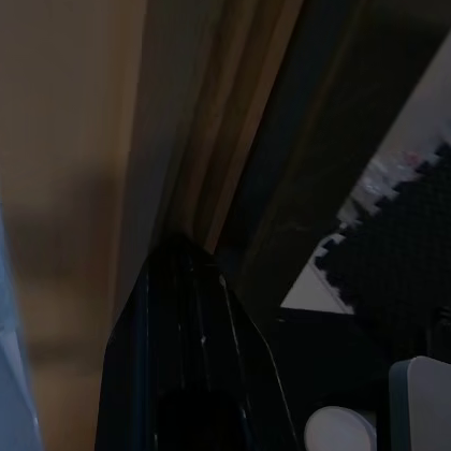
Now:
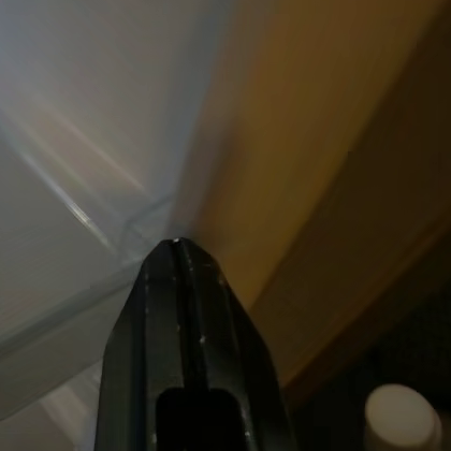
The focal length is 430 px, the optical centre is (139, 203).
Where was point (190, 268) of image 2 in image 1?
on the gripper
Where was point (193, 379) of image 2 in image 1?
on the gripper
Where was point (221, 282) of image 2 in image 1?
on the gripper
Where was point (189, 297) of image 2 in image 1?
on the gripper
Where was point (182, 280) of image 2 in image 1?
on the gripper
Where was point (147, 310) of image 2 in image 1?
on the gripper
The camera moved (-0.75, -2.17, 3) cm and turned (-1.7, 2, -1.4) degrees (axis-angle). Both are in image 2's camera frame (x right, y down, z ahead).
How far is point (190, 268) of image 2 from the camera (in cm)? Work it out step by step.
In image 1: it moves with the camera, so can't triangulate
Depth ≈ 8.6 cm
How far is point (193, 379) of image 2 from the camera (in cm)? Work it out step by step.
In image 1: it moves with the camera, so can't triangulate
Depth ≈ 6.7 cm
